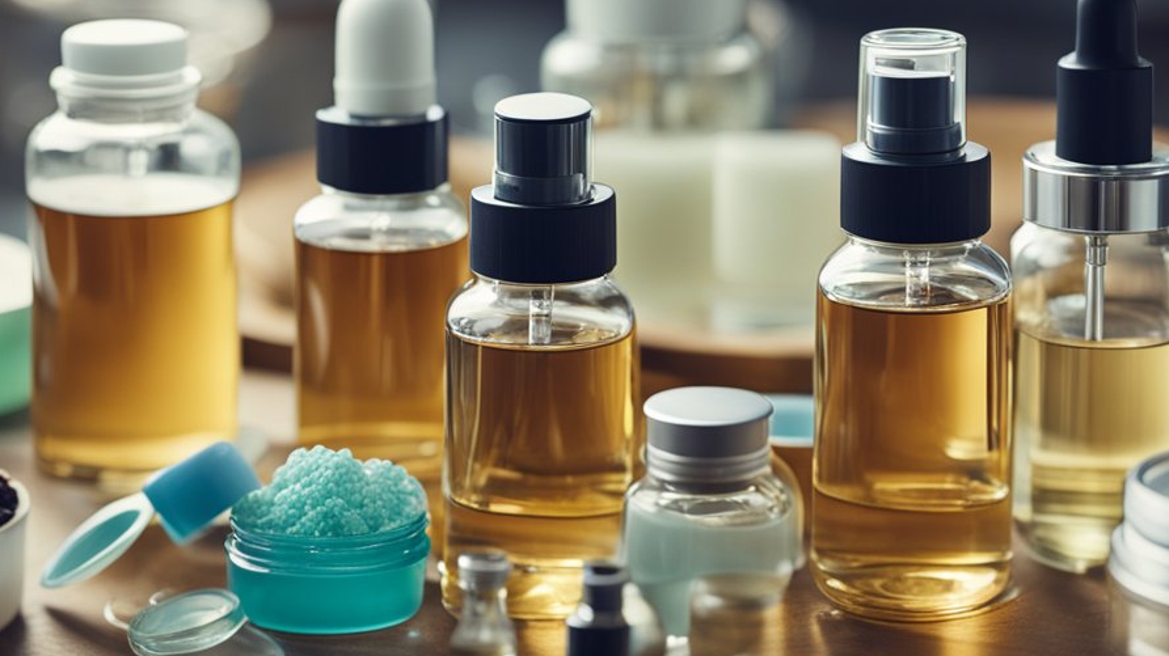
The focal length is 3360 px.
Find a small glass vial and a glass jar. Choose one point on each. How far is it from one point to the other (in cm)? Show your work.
Small glass vial: pixel (911, 350), depth ≈ 62.1 cm
Glass jar: pixel (130, 258), depth ≈ 69.6 cm
Difference across the image ≈ 15.6 cm
Depth difference = 69.6 - 62.1 = 7.5 cm
Straight-line distance = sqrt(difference across the image^2 + depth difference^2) = sqrt(15.6^2 + 7.5^2) = 17.3 cm
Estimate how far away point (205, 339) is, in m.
0.708
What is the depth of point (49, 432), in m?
0.715
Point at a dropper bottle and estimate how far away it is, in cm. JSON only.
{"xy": [1096, 292], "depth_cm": 64.9}
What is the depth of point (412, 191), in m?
0.675
